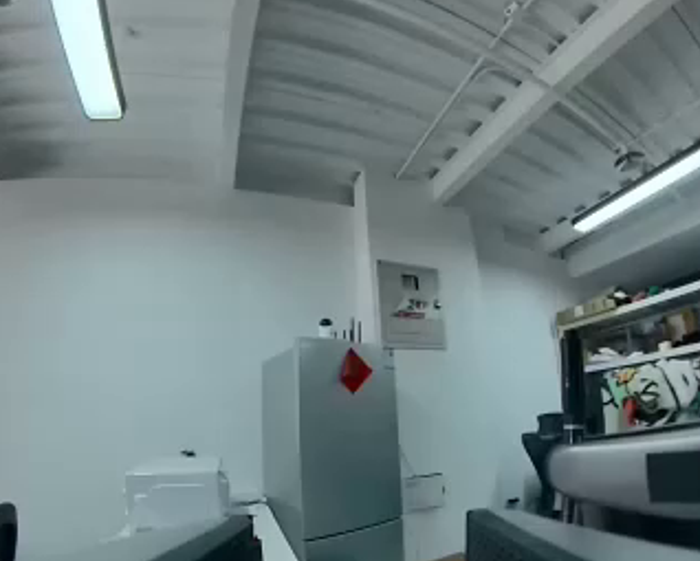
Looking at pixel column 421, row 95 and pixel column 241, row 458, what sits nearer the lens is pixel column 241, row 458.
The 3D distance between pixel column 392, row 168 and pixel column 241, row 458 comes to 2.1 metres.
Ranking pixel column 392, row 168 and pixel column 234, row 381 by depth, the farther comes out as pixel column 392, row 168.
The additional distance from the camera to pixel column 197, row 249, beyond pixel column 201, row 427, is 0.4 metres.
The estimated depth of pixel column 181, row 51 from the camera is 1.5 metres.
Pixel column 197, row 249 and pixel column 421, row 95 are 1.6 metres apart.
